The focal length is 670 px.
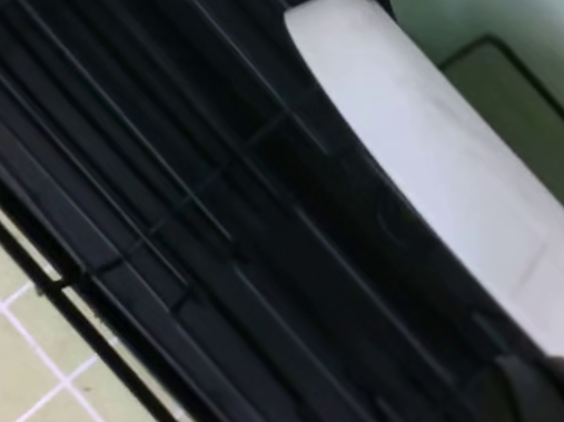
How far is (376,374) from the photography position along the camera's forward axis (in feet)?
1.222

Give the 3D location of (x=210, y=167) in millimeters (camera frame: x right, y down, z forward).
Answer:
(-40, -25, 377)

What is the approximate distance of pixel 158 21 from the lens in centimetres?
37.8

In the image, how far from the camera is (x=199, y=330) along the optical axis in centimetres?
38.1

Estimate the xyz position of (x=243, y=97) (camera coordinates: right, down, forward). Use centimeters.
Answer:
(-2.2, -6.3, 37.6)

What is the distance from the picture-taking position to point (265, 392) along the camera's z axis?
37.9 centimetres

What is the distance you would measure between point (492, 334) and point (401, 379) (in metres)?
0.054

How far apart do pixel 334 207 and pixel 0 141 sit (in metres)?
0.196

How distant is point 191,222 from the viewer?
1.241ft

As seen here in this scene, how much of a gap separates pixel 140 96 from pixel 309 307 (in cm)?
15.1

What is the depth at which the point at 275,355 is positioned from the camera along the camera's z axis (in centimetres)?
37.7

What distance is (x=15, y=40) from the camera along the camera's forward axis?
1.261ft

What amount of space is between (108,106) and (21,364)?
6.86 inches

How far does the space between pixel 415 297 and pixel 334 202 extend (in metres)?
0.068

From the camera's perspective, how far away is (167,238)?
38.0 centimetres

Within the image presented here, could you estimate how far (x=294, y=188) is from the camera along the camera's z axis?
0.374m

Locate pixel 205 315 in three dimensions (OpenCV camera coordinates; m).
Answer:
(-0.043, 0.060, 0.380)

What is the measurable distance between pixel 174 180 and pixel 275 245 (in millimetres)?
68
